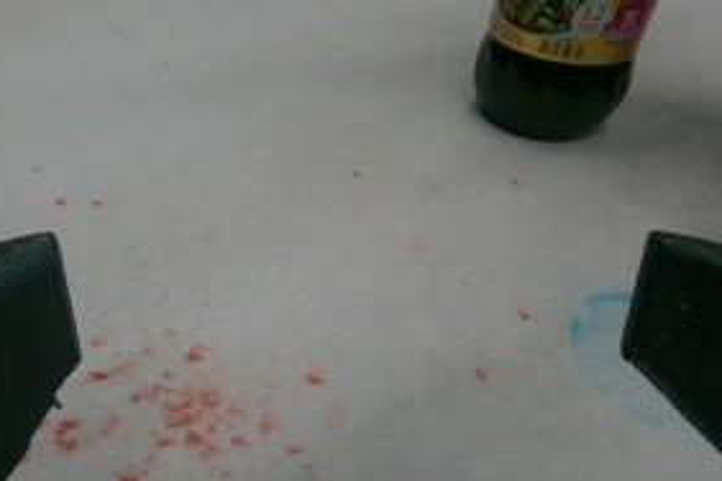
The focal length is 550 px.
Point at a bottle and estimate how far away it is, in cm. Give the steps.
Position in the image: (569, 24)
Opposite edges: (489, 27), (631, 69)
Apparent size = sqrt((631 - 489)**2 + (69 - 27)**2) = 148 px
True size ~ 6.1 cm
Distance from the camera = focal length * true size / apparent size = 550 * 6.1 / 148 = 22.7 cm
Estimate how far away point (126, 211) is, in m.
0.188
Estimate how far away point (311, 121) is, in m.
0.243
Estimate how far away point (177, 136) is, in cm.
22.4
